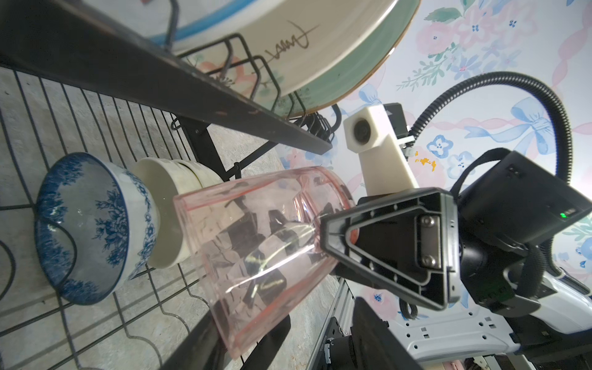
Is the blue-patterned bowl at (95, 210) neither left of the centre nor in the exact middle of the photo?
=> no
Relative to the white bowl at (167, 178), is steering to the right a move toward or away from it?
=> away from
